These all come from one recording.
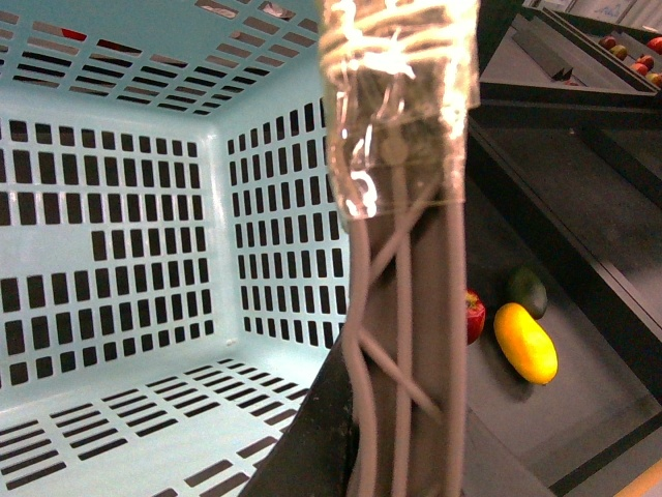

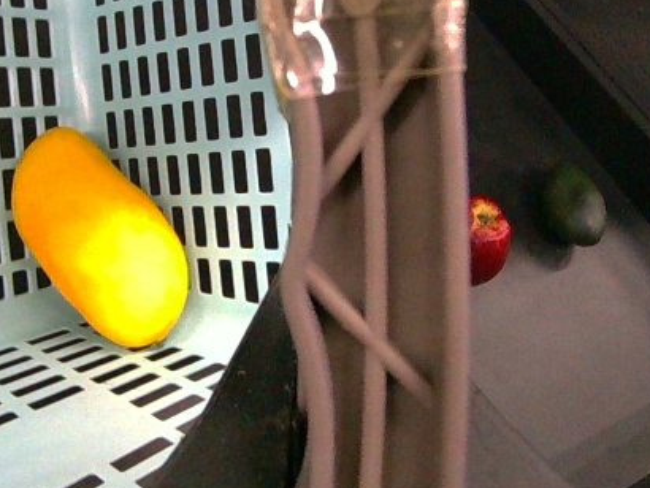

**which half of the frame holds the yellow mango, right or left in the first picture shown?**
right

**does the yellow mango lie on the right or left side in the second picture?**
left

